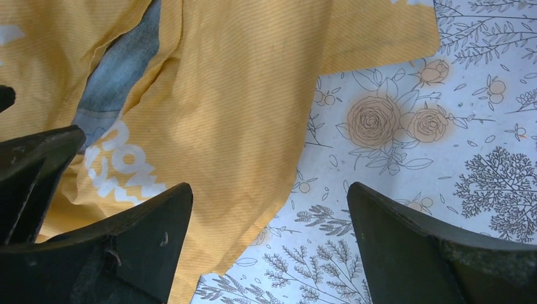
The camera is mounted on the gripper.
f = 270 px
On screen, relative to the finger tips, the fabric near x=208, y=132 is higher.
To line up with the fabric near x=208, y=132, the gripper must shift left.
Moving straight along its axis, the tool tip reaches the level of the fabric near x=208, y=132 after 7.2 cm.
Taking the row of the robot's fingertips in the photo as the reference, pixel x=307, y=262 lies below it.
